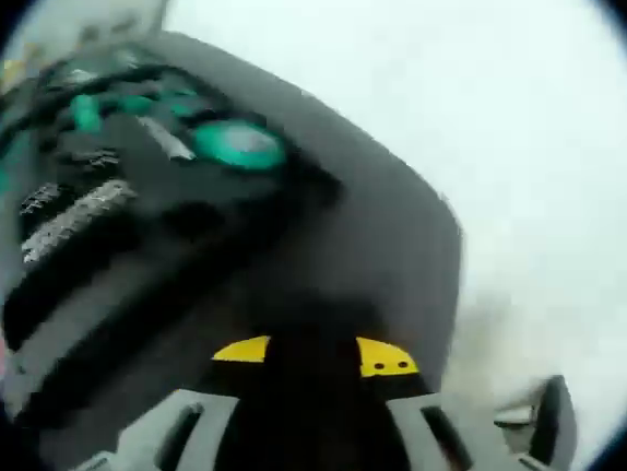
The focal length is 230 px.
Of the point at column 323, row 213 and the point at column 341, row 49, the shallower in depth is the point at column 323, row 213.
Ranking the point at column 344, row 284 and the point at column 390, row 372 by depth, the farther comes out as the point at column 344, row 284.
The point at column 477, row 96 has a depth from the camera of 24.0 cm.
